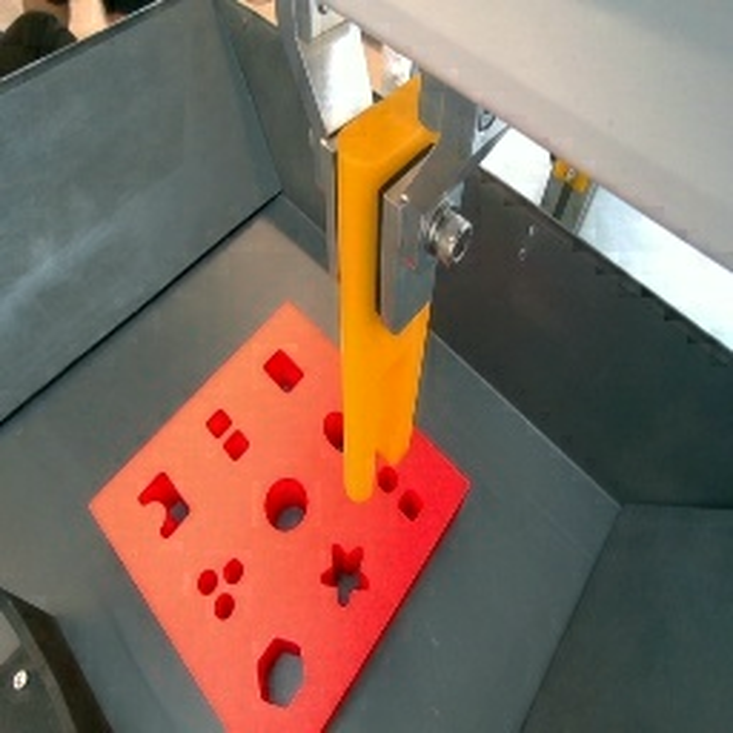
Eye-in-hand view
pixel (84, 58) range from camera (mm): 485
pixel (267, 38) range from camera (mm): 529
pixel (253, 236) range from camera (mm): 573
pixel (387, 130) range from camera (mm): 122
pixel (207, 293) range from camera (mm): 531
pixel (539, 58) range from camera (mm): 67
